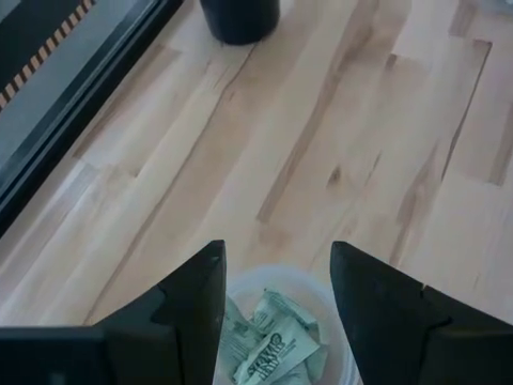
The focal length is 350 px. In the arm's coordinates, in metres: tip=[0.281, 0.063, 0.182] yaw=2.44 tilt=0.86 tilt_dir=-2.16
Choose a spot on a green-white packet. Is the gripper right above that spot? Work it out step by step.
Green-white packet: pixel (285, 348)
Going straight down, the gripper lands at: (291, 325)
Gap right in the image ≈ -0.004 m
Gap up in the image ≈ -0.014 m
Image right, in the arm's axes = (cos(yaw), sin(yaw)) = (cos(2.44), sin(2.44)) = (-0.764, 0.645)
Image up, in the arm's axes = (-sin(yaw), cos(yaw)) = (-0.645, -0.764)
Move = gap right × image right + gap up × image up = -0.004 × (-0.764, 0.645) + (-0.014) × (-0.645, -0.764) = (0.012, 0.008) m
Target = tip + move = (0.281, 0.063) + (0.012, 0.008) = (0.293, 0.071) m
Length of the move = √(0.012² + 0.008²) = 0.014 m
Lined up (within 0.02 m)? 0.014 < 0.02, so yes
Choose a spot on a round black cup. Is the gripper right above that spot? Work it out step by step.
Round black cup: pixel (241, 19)
Going straight down, the gripper lands at: (291, 325)
Gap right in the image ≈ -0.033 m
Gap up in the image ≈ 0.307 m
Image right, in the arm's axes = (cos(yaw), sin(yaw)) = (cos(2.44), sin(2.44)) = (-0.764, 0.645)
Image up, in the arm's axes = (-sin(yaw), cos(yaw)) = (-0.645, -0.764)
Move = gap right × image right + gap up × image up = -0.033 × (-0.764, 0.645) + 0.307 × (-0.645, -0.764) = (-0.173, -0.256) m
Target = tip + move = (0.281, 0.063) + (-0.173, -0.256) = (0.108, -0.193) m
Length of the move = √((-0.173)² + (-0.256)²) = 0.309 m
Lined up (within 0.02 m)? 0.309 ≥ 0.02, so no
